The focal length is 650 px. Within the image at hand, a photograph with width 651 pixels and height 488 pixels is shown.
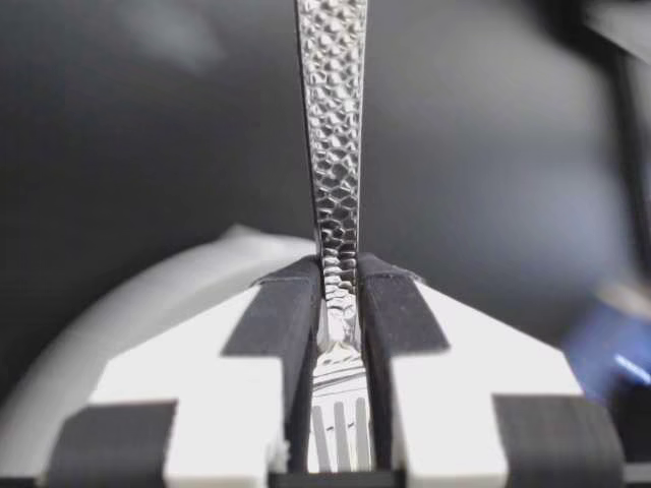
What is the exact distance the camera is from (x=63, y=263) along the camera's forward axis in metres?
0.237

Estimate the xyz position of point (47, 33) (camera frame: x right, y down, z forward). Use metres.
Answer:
(-0.100, -0.070, 0.217)

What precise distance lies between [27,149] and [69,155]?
14 mm

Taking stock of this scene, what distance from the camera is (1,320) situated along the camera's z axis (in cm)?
22.8

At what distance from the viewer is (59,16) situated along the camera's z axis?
0.218 m

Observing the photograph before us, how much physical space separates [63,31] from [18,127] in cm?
3.6

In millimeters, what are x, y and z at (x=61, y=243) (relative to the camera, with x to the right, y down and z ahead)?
(-103, 1, 235)

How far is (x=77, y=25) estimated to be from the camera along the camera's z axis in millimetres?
222

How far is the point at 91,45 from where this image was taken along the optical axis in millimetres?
226

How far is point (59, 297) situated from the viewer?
0.784 feet

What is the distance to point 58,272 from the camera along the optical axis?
237 millimetres

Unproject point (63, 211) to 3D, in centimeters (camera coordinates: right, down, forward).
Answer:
(-10.2, -1.0, 23.4)

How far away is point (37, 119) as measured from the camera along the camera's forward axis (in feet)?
0.723

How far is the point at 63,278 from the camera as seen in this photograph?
0.782 ft
